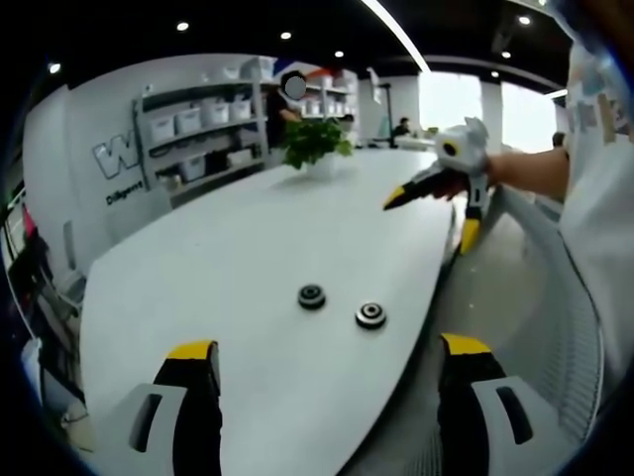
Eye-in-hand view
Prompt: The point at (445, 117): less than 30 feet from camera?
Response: Yes

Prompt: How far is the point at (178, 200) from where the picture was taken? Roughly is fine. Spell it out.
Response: Seven feet

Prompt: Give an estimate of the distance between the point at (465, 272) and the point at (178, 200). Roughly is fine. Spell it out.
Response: Nine feet

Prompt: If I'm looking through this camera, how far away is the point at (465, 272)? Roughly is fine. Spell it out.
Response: One foot

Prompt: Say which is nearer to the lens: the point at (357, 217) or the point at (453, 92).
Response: The point at (357, 217)

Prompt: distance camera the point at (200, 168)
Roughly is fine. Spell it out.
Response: Six feet

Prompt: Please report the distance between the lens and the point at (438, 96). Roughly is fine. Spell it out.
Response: Eleven feet

